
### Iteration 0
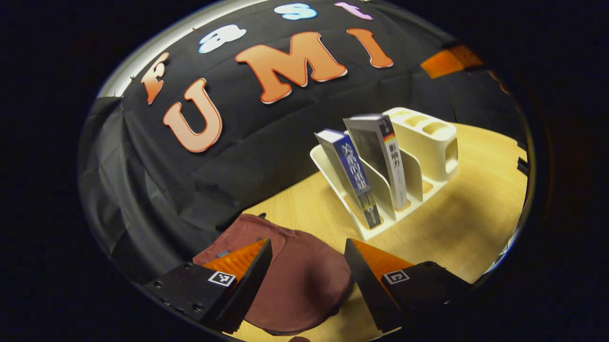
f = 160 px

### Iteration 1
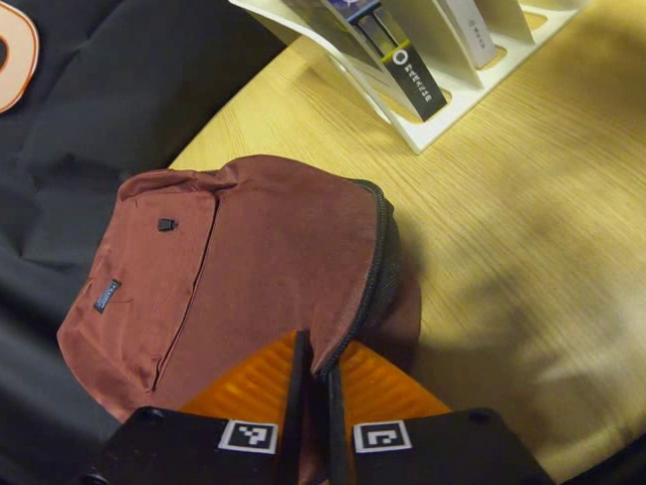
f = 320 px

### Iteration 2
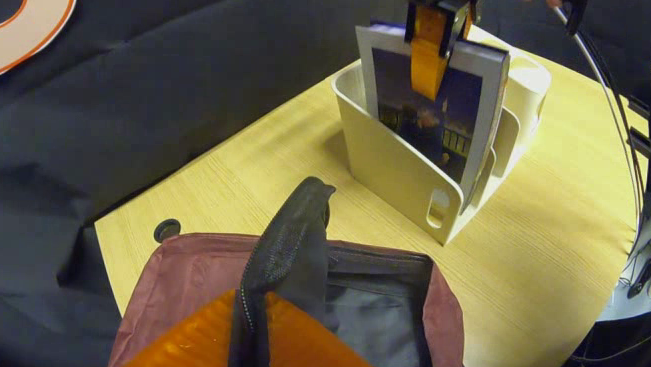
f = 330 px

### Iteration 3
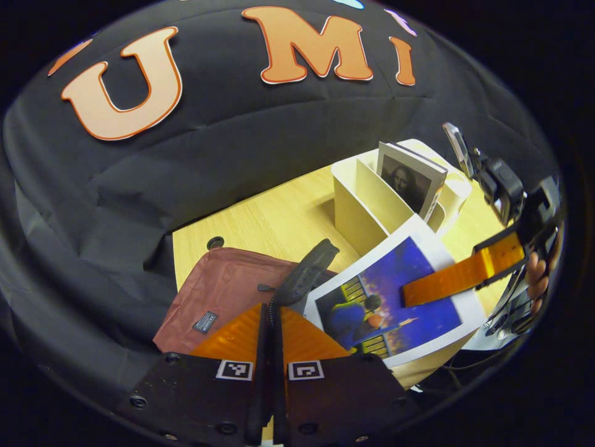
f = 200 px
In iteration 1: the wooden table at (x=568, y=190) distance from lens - 0.155 meters
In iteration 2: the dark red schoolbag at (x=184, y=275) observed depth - 0.333 meters
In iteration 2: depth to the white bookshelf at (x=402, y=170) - 0.408 meters
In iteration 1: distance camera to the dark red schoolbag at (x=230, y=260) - 0.218 meters
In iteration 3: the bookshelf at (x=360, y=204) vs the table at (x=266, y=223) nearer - the bookshelf
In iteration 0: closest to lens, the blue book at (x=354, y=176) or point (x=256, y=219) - the blue book at (x=354, y=176)
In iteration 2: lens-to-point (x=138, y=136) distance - 0.473 meters
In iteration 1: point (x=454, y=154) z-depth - 0.219 meters
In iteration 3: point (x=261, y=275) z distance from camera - 0.341 meters
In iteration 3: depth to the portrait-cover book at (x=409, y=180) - 0.352 meters
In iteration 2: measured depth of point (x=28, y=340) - 0.284 meters
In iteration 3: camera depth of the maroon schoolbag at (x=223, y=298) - 0.309 meters
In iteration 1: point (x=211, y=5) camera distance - 0.371 meters
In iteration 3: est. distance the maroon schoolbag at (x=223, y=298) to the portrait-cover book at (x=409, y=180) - 0.438 meters
